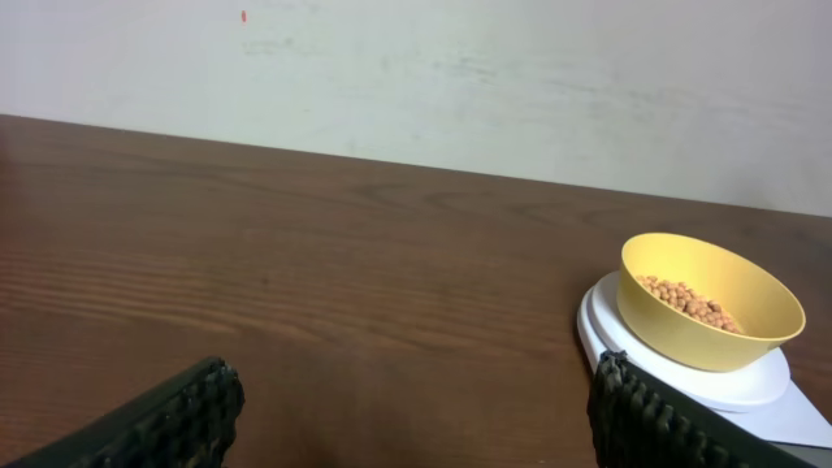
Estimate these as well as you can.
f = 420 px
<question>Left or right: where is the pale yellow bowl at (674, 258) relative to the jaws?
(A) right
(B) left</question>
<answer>A</answer>
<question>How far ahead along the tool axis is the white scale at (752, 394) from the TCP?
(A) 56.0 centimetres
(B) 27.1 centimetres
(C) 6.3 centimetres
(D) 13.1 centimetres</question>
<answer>D</answer>
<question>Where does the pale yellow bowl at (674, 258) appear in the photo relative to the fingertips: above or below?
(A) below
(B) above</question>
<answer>B</answer>
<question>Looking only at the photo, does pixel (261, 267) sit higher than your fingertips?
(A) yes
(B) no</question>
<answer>A</answer>
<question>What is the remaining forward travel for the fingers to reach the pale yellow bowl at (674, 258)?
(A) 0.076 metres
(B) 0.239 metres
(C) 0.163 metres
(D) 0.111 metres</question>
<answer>B</answer>
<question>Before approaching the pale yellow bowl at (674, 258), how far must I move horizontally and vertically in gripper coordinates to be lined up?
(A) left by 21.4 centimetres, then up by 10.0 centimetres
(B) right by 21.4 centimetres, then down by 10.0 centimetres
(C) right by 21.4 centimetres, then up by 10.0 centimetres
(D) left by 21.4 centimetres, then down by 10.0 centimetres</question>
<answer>B</answer>
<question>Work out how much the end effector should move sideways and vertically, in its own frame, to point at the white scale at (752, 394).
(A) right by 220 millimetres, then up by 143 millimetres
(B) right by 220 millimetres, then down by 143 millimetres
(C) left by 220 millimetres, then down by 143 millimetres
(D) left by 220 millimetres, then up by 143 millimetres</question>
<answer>B</answer>
